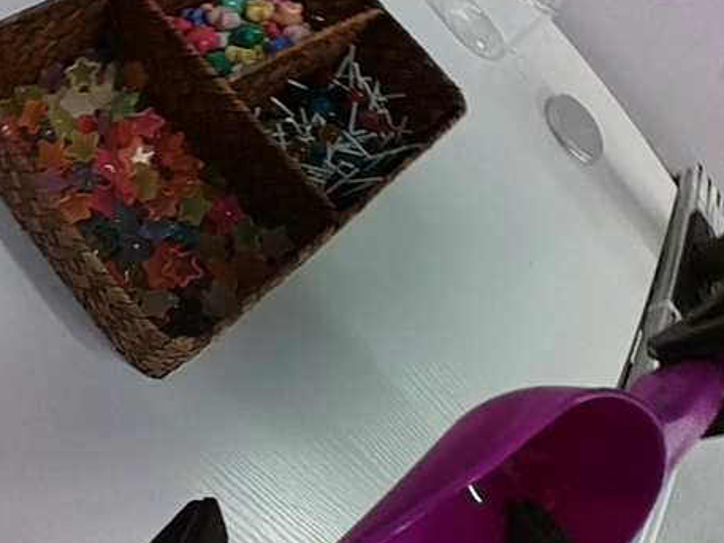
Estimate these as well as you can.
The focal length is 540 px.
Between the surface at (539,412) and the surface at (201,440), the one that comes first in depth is the surface at (539,412).
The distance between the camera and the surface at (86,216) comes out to 26.5 cm.
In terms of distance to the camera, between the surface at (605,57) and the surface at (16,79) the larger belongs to the surface at (605,57).
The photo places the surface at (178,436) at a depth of 26.6 cm.
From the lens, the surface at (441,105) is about 36.6 cm away.
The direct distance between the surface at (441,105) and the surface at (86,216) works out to 24.5 cm.
